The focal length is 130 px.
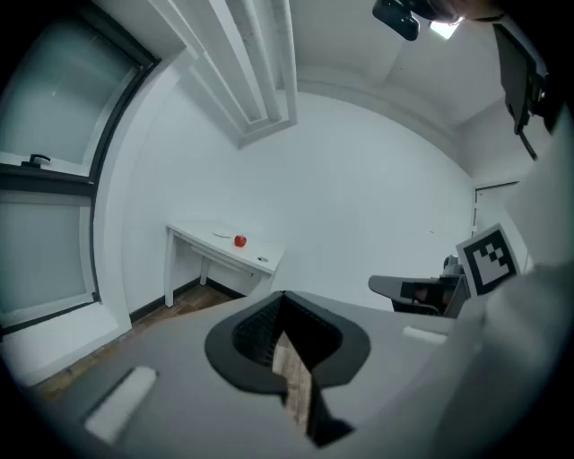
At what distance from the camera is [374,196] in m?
1.196

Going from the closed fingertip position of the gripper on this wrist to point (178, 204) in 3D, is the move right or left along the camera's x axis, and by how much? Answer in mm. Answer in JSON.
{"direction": "left", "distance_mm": 806}

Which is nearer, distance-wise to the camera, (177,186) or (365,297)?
(177,186)

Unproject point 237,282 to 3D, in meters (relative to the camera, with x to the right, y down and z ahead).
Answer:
(-0.545, 0.600, 1.371)

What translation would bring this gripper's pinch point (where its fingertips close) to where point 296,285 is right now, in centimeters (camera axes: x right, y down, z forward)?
(8.4, 52.0, 117.4)

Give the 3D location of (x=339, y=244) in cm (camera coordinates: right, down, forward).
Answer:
(50.0, 15.5, 124.1)

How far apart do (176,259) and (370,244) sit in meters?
1.800

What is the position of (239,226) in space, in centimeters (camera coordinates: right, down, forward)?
(-48.1, -1.8, 133.6)

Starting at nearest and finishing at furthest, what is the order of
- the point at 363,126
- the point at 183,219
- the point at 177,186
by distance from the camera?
the point at 177,186, the point at 183,219, the point at 363,126

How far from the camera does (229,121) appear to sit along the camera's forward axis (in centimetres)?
100.6

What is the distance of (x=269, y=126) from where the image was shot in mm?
1288

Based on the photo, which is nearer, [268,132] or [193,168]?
[193,168]

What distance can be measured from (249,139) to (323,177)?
0.912 meters

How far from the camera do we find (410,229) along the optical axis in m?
1.159

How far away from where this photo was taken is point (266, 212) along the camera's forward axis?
4.279 feet

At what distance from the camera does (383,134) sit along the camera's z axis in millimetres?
1157

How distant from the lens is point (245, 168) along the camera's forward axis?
4.330ft

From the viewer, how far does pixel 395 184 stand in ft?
3.822

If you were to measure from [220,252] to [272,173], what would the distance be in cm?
92.4

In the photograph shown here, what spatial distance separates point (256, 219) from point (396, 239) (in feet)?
4.819

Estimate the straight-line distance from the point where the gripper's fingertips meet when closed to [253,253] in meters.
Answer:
0.773

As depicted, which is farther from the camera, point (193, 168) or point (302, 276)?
point (302, 276)

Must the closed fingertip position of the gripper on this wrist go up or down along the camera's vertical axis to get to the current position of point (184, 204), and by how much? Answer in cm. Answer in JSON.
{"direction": "up", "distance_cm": 23.2}

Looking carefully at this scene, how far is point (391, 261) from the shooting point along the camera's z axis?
1190 millimetres

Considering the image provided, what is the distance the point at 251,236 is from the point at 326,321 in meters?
1.253

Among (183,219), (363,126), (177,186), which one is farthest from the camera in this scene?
(363,126)

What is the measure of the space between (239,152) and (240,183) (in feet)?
1.190
